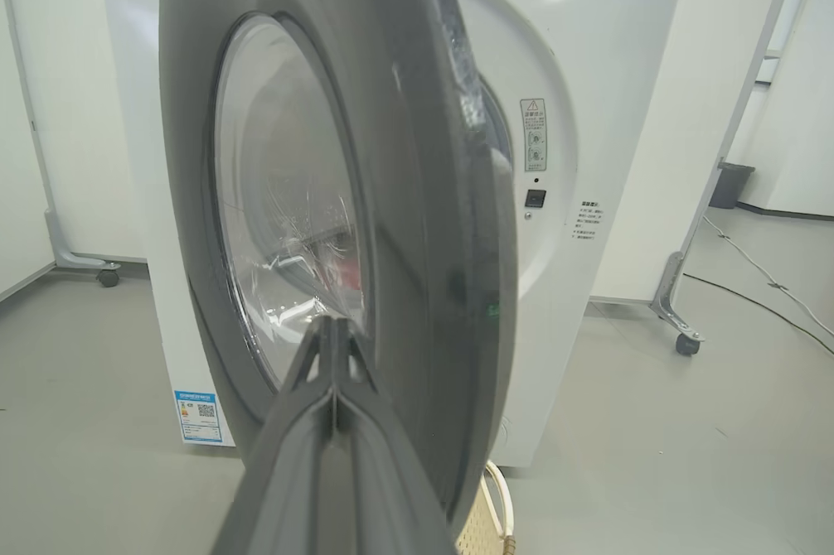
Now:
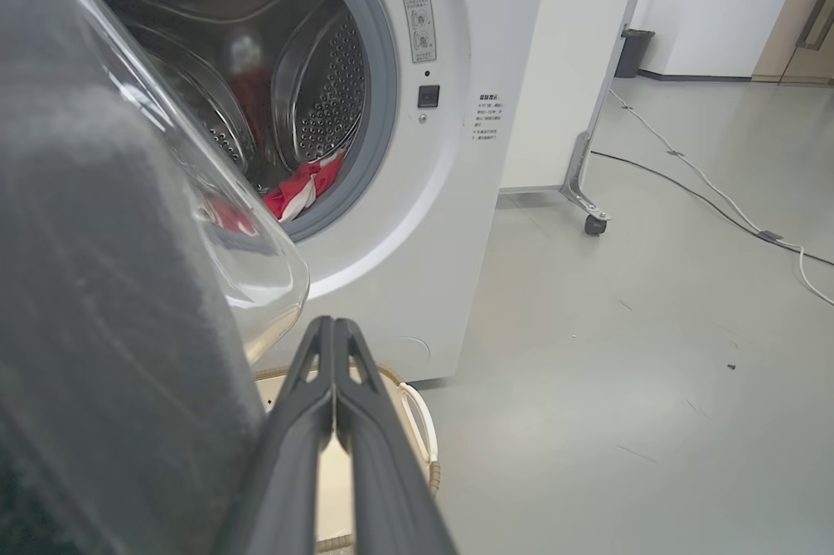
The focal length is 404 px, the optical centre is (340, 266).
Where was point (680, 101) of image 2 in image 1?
[784, 235]
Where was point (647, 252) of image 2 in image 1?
[745, 382]
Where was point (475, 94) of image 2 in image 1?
[578, 200]
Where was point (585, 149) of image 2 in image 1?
[678, 269]
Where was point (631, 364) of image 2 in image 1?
[725, 494]
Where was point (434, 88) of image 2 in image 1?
[541, 192]
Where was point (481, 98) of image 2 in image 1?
[583, 204]
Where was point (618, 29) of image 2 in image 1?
[714, 159]
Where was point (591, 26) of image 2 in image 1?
[685, 154]
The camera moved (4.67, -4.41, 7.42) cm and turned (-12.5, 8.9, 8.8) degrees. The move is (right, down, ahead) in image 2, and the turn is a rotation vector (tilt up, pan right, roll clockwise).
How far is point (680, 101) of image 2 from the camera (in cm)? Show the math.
Match in image 1: (784, 235)
Lens distortion: too large to triangulate
Depth ≈ 206.6 cm
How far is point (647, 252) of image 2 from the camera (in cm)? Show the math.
Match in image 1: (745, 382)
Lens distortion: too large to triangulate
Depth ≈ 95.8 cm
